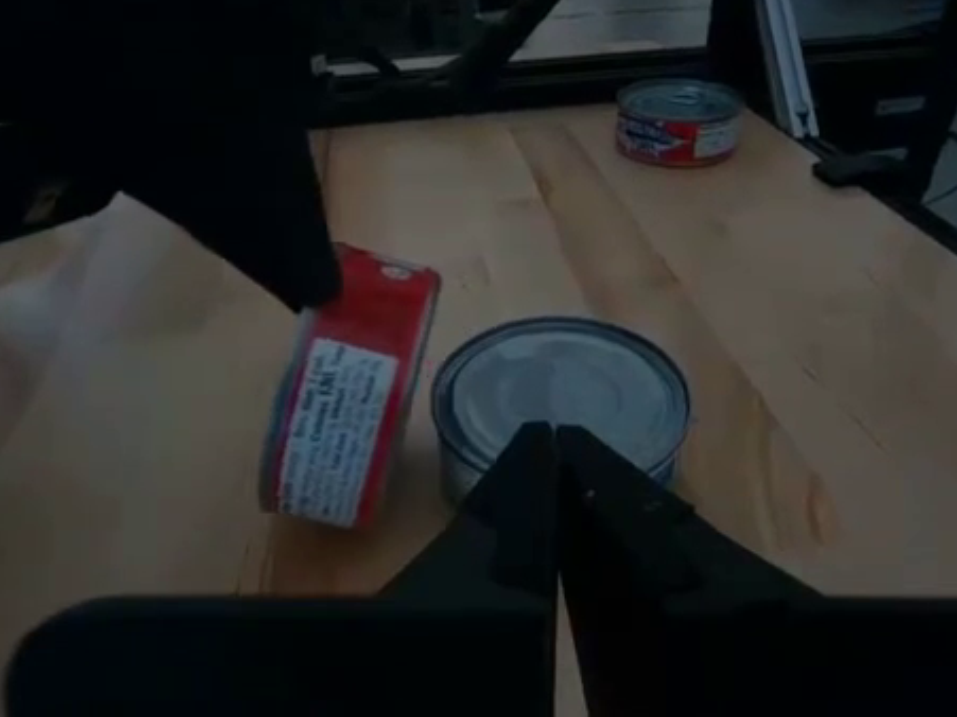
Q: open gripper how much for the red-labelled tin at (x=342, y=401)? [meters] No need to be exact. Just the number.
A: 0.03
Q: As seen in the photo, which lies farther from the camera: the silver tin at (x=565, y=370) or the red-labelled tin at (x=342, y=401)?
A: silver tin
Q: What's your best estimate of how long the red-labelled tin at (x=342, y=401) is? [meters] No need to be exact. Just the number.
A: 0.08
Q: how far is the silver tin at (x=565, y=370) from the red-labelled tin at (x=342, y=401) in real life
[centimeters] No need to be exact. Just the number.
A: 9
